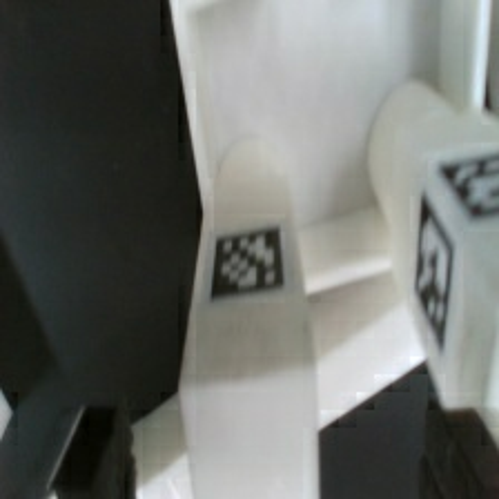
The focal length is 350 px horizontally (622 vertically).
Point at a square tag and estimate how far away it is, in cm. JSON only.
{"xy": [248, 261], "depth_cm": 10.0}
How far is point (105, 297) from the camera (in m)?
0.175
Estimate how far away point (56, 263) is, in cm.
17.0
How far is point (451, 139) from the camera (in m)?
0.116
